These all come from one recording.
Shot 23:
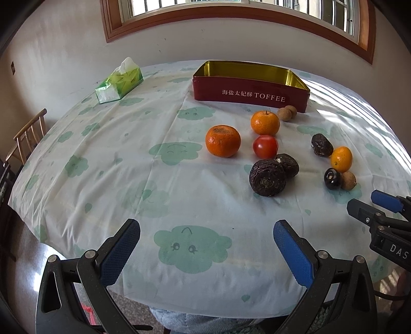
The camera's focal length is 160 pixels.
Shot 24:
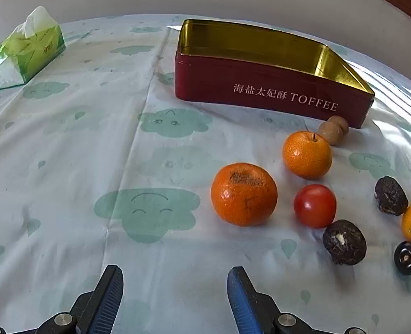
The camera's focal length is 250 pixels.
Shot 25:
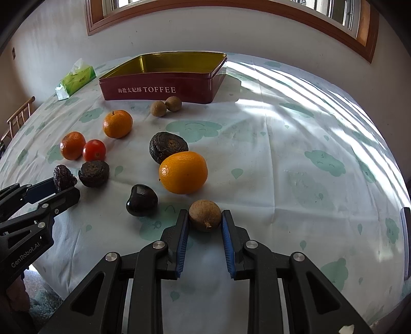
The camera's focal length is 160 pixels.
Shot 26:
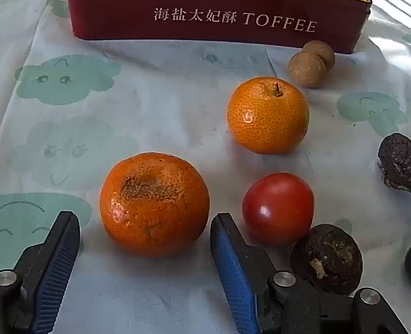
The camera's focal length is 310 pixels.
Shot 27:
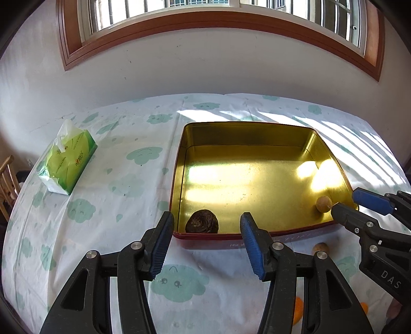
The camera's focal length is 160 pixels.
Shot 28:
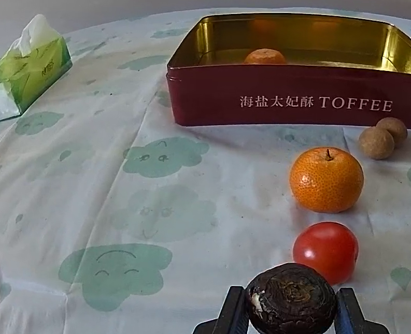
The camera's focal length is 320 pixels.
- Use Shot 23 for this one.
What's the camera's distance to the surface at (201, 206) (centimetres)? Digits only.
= 15.3
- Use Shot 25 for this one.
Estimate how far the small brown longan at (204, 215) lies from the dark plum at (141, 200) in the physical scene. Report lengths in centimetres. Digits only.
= 5.2
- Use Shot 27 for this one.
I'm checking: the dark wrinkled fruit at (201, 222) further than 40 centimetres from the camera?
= No
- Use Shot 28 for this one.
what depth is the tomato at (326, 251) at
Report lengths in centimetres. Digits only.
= 13.0
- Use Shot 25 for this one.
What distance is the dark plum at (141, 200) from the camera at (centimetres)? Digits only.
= 11.8
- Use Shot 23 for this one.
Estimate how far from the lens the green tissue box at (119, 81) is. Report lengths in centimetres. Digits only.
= 32.9
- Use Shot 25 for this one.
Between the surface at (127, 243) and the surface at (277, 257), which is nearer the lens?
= surface at (277, 257)
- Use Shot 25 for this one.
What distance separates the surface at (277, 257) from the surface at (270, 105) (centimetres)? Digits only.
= 24.6
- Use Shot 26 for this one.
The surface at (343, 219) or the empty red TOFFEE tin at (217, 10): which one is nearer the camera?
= surface at (343, 219)
